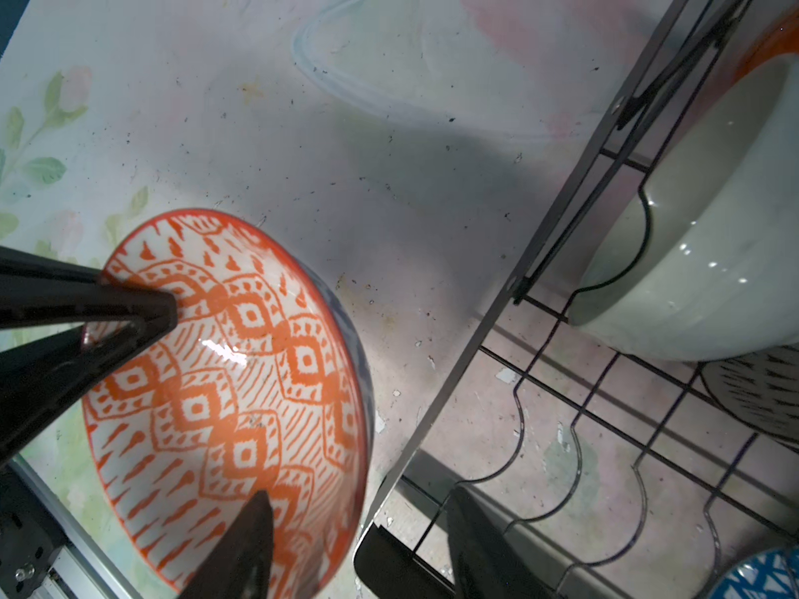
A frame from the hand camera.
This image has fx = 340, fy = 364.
(1) Along the direction of approach, how far does the white bowl at [721, 292] lie ahead of the tips (millimeters)? Roughly is fine. Leave out the unit.
Solution: 43
(2) Does the TCP fall short of the orange-red patterned bowl at [238, 410] after 30 millimeters along its heading?
Solution: Yes.
(3) Does the orange-red patterned bowl at [238, 410] lie left or right of the jaws?
Solution: left
(4) Should the jaws be shifted right to match up with the white bowl at [721, 292]?
Solution: Yes.
